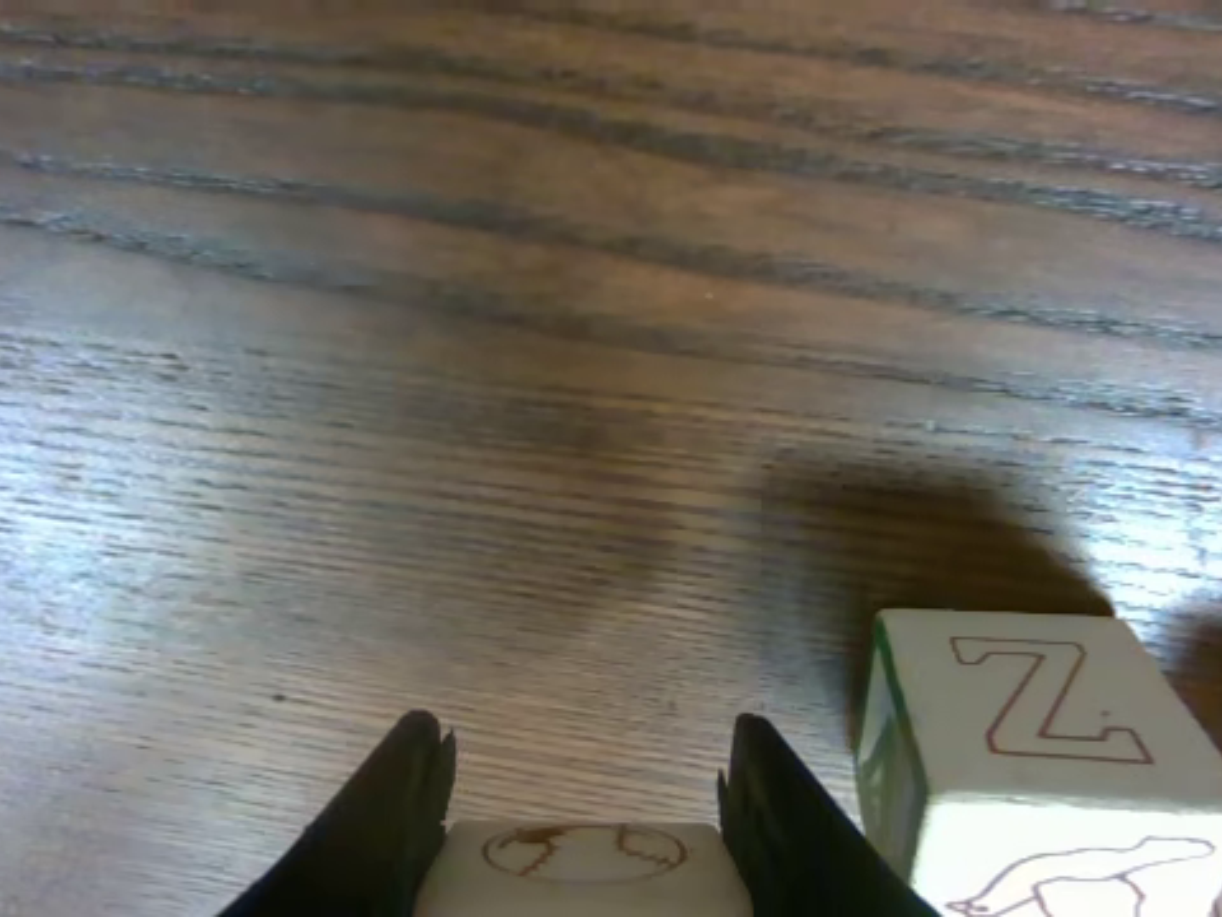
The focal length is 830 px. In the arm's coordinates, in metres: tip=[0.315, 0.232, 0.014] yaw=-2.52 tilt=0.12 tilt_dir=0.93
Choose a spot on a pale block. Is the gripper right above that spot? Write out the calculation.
Pale block: pixel (579, 864)
Spot straight below the gripper: (581, 759)
Offset right in the picture ≈ 0.001 m
Offset up in the picture ≈ -0.001 m
Picture right, in the arm's axes = (cos(yaw), sin(yaw)) = (cos(-2.52), sin(-2.52)) = (-0.813, -0.582)
Picture up, in the arm's axes = (-sin(yaw), cos(yaw)) = (0.582, -0.813)
Move = offset right × picture right + offset up × picture up = 0.001 × (-0.813, -0.582) + (-0.001) × (0.582, -0.813) = (-0.001, 0.000) m
Target = tip + move = (0.315, 0.232) + (-0.001, 0.000) = (0.314, 0.232) m
Distance to move = √((-0.001)² + 0.000²) = 0.001 m
Lined up (within 0.02 m)? 0.001 < 0.02, so yes
